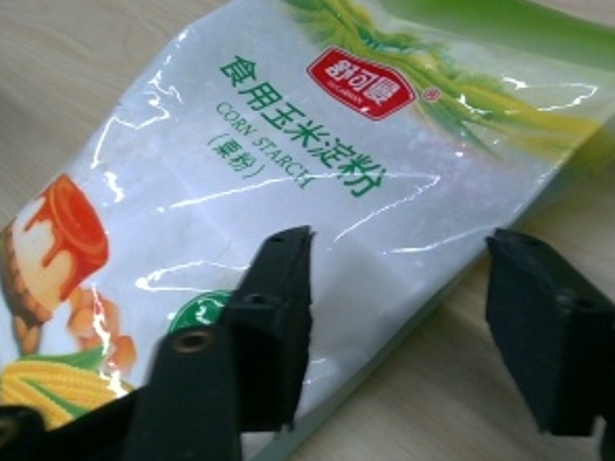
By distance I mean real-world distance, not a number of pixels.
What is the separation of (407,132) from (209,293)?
0.07 m

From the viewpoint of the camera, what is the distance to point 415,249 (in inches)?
4.47

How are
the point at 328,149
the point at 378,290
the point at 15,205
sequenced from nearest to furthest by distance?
the point at 378,290, the point at 328,149, the point at 15,205

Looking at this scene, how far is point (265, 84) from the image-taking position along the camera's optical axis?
14.6cm

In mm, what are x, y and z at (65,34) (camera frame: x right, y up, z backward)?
(-141, 116, -281)

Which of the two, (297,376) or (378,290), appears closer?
(297,376)

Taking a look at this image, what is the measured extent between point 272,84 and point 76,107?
0.479 feet

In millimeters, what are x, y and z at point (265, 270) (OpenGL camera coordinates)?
(-7, -7, -82)

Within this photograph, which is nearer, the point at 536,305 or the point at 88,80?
the point at 536,305

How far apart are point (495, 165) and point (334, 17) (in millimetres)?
81

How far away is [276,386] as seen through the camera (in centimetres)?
7.1

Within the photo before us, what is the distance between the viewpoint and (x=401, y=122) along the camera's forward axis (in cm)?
12.8

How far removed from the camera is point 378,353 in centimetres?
9.8

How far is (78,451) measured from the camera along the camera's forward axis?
64 mm

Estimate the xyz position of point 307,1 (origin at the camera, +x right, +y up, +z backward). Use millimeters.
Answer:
(0, 80, -159)

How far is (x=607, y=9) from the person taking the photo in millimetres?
150

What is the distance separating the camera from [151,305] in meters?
0.11

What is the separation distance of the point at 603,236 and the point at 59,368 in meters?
0.14

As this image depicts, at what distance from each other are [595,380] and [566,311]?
13 millimetres

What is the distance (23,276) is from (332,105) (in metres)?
0.10

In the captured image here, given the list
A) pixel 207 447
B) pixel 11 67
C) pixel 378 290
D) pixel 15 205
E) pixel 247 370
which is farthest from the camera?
pixel 11 67

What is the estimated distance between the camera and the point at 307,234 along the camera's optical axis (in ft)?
0.31
